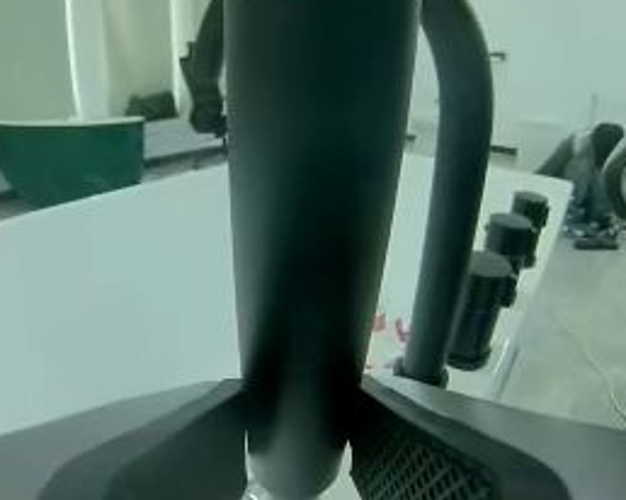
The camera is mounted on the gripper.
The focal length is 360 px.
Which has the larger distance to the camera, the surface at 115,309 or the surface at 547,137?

the surface at 547,137

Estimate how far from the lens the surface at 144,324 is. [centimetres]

approximately 75.2 cm

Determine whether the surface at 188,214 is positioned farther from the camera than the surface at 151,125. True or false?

false

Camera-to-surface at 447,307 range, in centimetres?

approximately 20.0 cm

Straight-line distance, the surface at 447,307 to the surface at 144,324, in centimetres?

approximately 71.5 cm

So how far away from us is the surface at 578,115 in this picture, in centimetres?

approximately 313.4 cm

